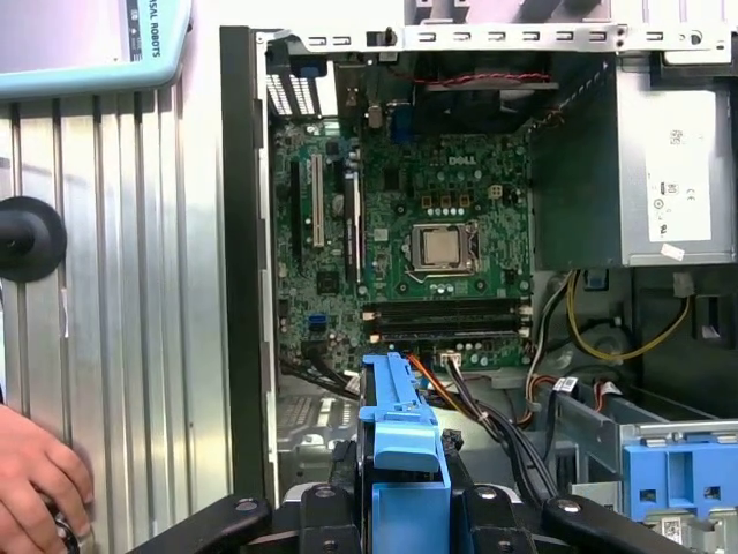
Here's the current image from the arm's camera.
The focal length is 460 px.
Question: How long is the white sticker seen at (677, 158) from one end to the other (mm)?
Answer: I make the white sticker seen at (677, 158) about 89mm.

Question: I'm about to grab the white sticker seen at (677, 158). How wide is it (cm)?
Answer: Looks like 4.2cm.

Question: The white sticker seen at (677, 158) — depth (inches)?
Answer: 11.9in.

